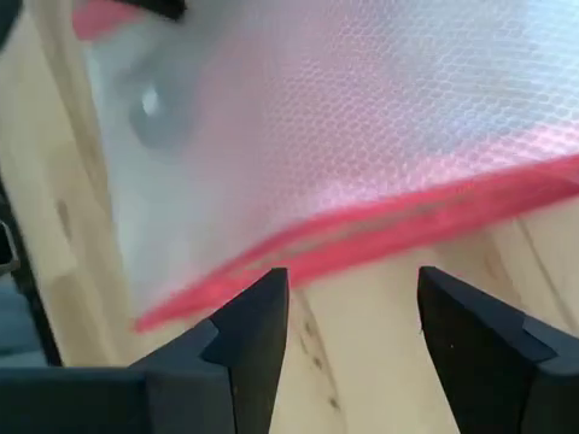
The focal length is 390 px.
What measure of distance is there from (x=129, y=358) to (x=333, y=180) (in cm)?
21.2

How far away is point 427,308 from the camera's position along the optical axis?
0.313 feet

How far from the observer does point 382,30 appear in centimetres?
21.0

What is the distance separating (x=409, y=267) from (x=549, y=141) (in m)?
0.09

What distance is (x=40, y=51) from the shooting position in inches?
13.03

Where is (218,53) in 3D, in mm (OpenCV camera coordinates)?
(-45, -106, 258)

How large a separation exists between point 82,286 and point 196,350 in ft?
0.99

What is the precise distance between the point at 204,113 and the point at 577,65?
21.2cm

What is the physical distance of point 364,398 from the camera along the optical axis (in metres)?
0.23

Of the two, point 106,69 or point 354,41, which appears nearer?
point 354,41

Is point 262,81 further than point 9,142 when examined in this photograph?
No

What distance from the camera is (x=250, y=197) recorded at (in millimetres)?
254

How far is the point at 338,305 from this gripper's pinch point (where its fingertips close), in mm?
127

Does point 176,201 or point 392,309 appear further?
point 176,201

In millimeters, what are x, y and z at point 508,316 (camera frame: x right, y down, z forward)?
(42, 19, 71)

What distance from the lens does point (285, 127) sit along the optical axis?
0.786 feet

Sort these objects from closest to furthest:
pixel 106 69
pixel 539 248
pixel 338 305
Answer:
pixel 539 248, pixel 338 305, pixel 106 69

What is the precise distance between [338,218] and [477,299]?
148 millimetres

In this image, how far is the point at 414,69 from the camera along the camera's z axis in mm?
204

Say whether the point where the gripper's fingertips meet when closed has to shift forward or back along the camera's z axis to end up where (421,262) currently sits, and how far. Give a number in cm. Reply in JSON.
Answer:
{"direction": "forward", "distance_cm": 10.0}

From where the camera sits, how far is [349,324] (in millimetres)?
228

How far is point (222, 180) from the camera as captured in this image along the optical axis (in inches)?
10.31

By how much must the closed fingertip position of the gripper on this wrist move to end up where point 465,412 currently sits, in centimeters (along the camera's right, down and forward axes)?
(1.8, 2.2, -3.0)

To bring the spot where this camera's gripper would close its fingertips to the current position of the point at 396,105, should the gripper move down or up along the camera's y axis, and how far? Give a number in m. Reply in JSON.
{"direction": "up", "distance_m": 0.080}

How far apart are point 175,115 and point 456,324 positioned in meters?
0.24

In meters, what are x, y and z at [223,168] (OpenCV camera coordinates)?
(-0.042, -0.032, 0.260)

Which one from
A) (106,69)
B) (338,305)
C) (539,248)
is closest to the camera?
(539,248)
